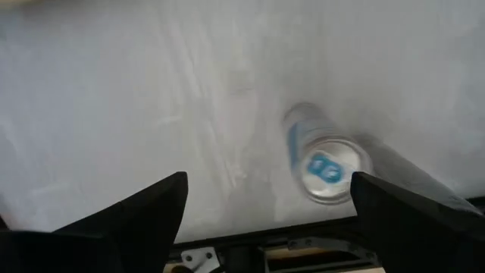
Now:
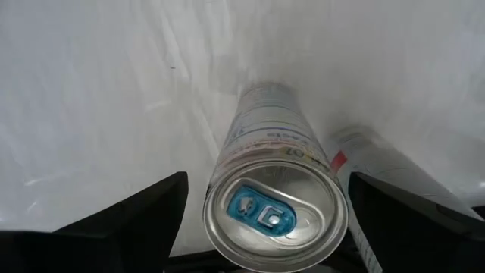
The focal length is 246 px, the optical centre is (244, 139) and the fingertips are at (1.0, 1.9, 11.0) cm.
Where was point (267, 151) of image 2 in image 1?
[328, 136]
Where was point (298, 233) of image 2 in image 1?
[343, 182]
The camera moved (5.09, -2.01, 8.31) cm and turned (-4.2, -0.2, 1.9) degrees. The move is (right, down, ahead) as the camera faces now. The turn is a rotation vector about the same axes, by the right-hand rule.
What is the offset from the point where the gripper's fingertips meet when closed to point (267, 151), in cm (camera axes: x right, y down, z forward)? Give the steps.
In image 1: (328, 136)
Lens distortion: small
Without the rotation = (328, 136) rotated by (4.2, 0.2, -1.9) degrees = (329, 115)
Disparity in x = 329 − 267 = 62 px
Pixels from centre = 329 − 244 = 85 px
Depth = (focal length × move right − pixels from centre × move ahead) ÷ disparity = (246 × 5.09 − 85 × 8.31) ÷ 62 = (1252.14 − 706.35) ÷ 62 = 545.79 ÷ 62 = 8.8 cm
Right of the camera = (x − centre x) × depth ÷ focal length = (267 − 244) × 8.8 ÷ 246 = 0.8 cm
Down from the camera = (y − centre y) × depth ÷ focal length = (151 − 139) × 8.8 ÷ 246 = 0.4 cm
Offset = (right, down, depth) − fingertips = (0.8, 0.4, 8.8) − (1.0, 1.9, 11.0) = (-0.2, -1.5, -2.2) cm
Between the fingers? no
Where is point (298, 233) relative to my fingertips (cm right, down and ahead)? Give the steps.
In image 1: (343, 182)
Lens distortion: small
Without the rotation = (343, 182) rotated by (4.2, 0.2, -1.9) degrees = (344, 160)
Disparity in y = 160 − 233 = -73 px
Pixels from centre = 160 − 139 = 21 px
Depth = (focal length × move down − pixels from centre × move ahead) ÷ disparity = (246 × (-2.01) − 21 × 8.31) ÷ (-73) = (-494.46 − 174.51) ÷ (-73) = -668.97 ÷ (-73) = 9.2 cm
Right of the camera = (x − centre x) × depth ÷ focal length = (298 − 244) × 9.2 ÷ 246 = 2.0 cm
Down from the camera = (y − centre y) × depth ÷ focal length = (233 − 139) × 9.2 ÷ 246 = 3.5 cm
Offset = (right, down, depth) − fingertips = (2.0, 3.5, 9.2) − (1.0, 1.9, 11.0) = (1.0, 1.6, -1.8) cm
Between the fingers? yes
